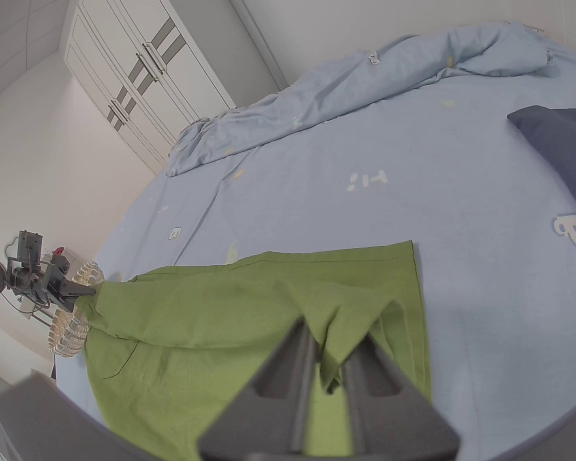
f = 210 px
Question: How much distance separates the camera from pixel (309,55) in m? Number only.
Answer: 1.100

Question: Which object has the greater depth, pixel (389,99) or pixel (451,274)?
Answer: pixel (389,99)

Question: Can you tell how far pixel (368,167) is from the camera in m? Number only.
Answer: 0.250

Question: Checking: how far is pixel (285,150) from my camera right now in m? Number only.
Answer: 0.414

